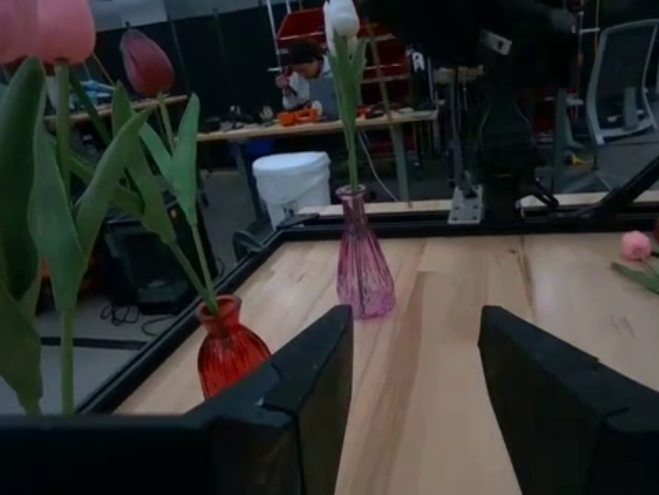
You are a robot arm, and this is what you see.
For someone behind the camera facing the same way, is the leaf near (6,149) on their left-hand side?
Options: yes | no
yes
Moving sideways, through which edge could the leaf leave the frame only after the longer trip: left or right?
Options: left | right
right
